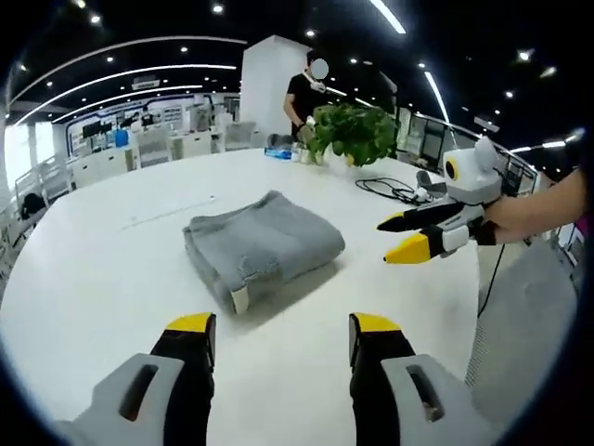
Check the photo: how much farther is the surface at (218, 125) than the surface at (303, 374)? Round it. -> 259 centimeters
Work out how far the surface at (139, 170) is from the camera's viewpoint. Round it. -> 69 centimeters
Q: distance between the surface at (392, 124) and the surface at (265, 71)? Round it. -> 326 centimeters
How far is the surface at (209, 128) away from the surface at (303, 374)? Round it. -> 328 centimeters
Estimate how far from the lens the surface at (209, 128) is. Round it. -> 265 centimeters
